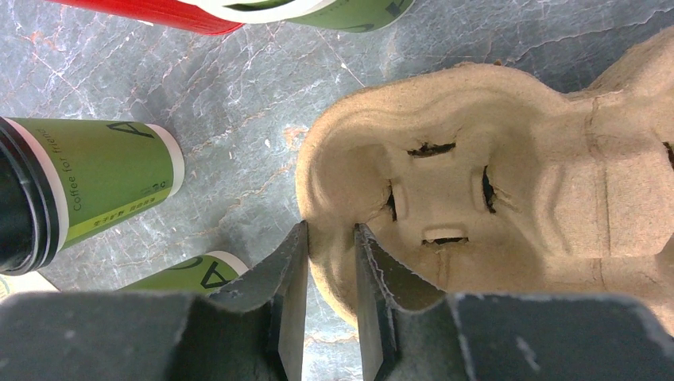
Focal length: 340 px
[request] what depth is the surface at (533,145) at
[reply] From the viewpoint of this photo, the surface at (533,145) is 11.5 centimeters away.
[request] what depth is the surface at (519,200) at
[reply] From the viewpoint of this photo, the surface at (519,200) is 13.1 centimeters away.
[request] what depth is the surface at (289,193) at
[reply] From the viewpoint of this photo, the surface at (289,193) is 23.8 centimeters away.
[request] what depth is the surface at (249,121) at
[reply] From the viewpoint of this photo, the surface at (249,121) is 23.5 centimeters away.
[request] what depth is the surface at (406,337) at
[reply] From the viewpoint of this photo, the surface at (406,337) is 5.0 centimeters away.
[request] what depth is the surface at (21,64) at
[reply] From the viewpoint of this photo, the surface at (21,64) is 30.8 centimeters away.
